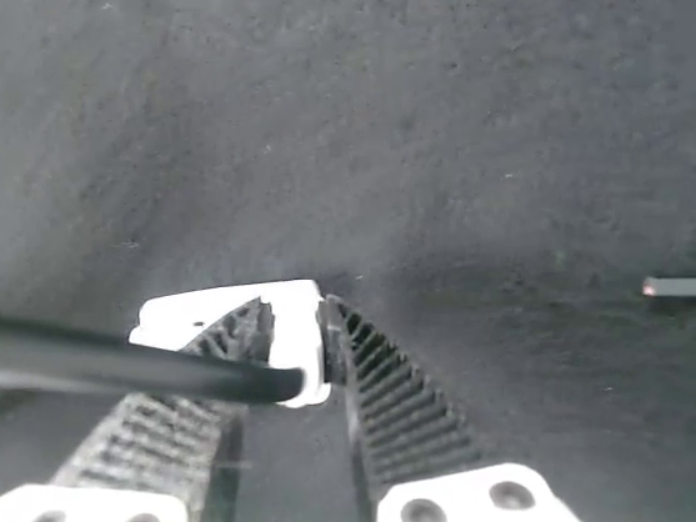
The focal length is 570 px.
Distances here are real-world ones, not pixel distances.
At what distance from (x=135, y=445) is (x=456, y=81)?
0.403 feet

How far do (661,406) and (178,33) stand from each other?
17.3cm

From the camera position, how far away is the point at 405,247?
0.531 ft

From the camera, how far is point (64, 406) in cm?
18.5

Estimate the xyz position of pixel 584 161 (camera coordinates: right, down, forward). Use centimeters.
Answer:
(6.2, -2.6, 15.1)

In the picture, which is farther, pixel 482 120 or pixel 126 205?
pixel 126 205

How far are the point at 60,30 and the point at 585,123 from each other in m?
0.165

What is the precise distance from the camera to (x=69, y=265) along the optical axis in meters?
0.184

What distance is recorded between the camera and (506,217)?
6.13 inches

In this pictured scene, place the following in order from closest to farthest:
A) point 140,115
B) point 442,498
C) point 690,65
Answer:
point 442,498
point 690,65
point 140,115

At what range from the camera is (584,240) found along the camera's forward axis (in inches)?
5.98

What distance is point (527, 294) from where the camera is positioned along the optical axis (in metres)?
0.155

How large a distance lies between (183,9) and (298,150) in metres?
0.058

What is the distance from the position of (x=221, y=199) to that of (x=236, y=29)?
52 millimetres

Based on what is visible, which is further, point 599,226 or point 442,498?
point 599,226

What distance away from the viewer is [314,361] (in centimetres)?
11.7

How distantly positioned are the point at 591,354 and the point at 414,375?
7.3 cm

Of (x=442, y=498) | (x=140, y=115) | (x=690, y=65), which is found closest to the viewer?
(x=442, y=498)

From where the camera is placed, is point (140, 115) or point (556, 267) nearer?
point (556, 267)

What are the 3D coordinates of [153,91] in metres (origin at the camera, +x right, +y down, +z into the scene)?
(-0.061, -0.053, 0.176)

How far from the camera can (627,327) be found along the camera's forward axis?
0.493 ft

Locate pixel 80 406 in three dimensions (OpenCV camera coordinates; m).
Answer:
(-0.086, 0.047, 0.184)

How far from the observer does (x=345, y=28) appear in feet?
0.537
